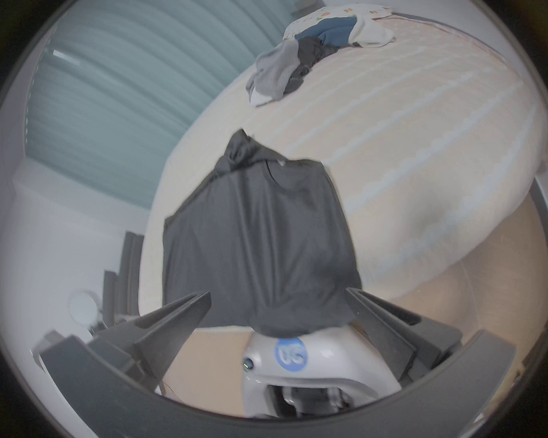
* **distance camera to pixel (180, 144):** 1.05 metres
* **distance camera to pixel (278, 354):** 0.30 metres
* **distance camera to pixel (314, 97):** 0.26 metres
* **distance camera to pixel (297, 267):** 0.17 metres
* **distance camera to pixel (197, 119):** 1.02 metres
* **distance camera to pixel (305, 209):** 0.19 metres
